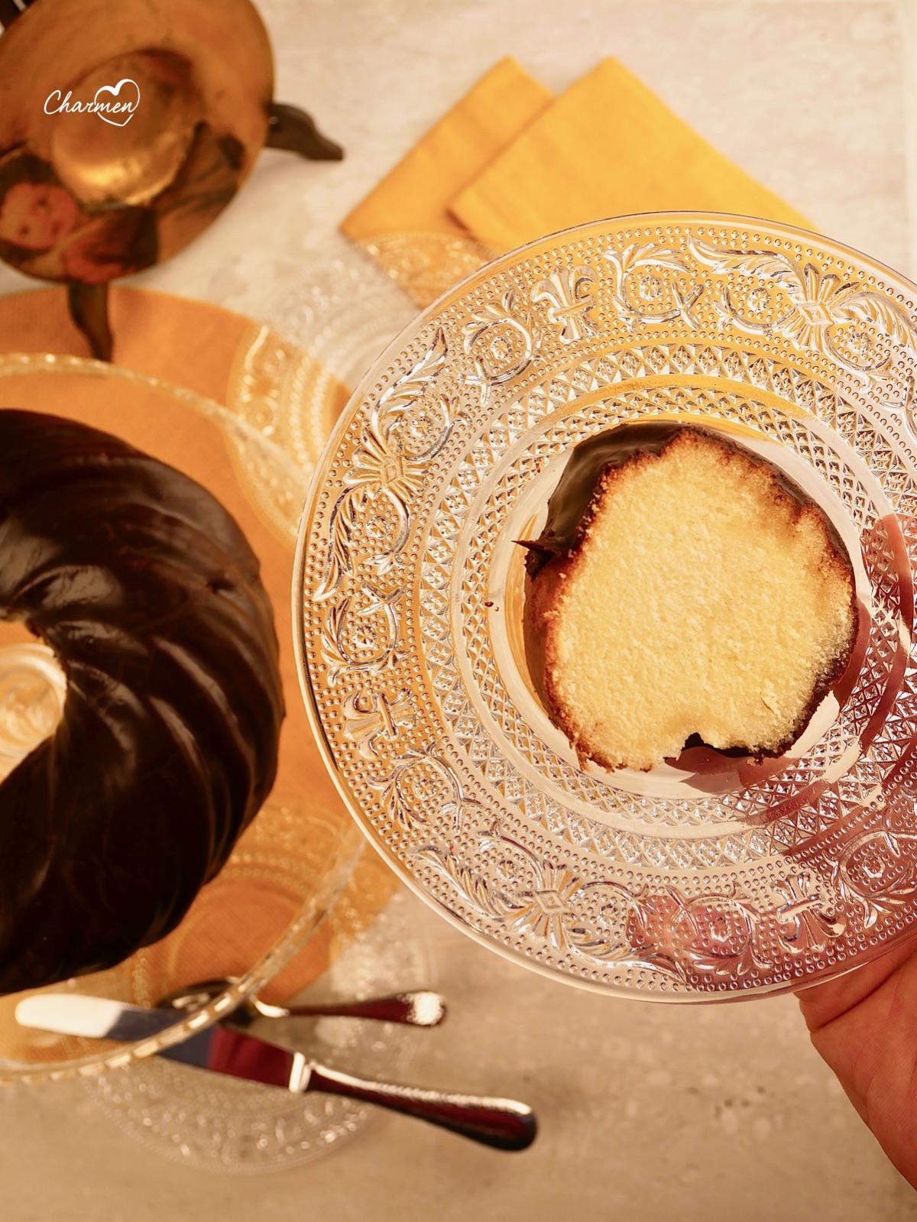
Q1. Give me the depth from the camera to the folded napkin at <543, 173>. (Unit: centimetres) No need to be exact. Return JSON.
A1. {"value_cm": 51}

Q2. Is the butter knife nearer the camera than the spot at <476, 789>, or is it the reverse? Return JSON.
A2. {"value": "spot at <476, 789>"}

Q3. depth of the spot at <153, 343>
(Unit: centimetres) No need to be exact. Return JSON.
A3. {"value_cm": 51}

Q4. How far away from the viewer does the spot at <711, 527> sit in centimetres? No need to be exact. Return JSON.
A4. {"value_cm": 39}

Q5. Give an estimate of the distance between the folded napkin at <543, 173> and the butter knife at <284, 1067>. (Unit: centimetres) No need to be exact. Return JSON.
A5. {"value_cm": 33}

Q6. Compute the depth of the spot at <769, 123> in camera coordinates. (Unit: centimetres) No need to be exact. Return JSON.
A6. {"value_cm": 51}

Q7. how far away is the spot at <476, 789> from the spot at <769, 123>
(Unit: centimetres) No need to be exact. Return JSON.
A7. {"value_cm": 28}

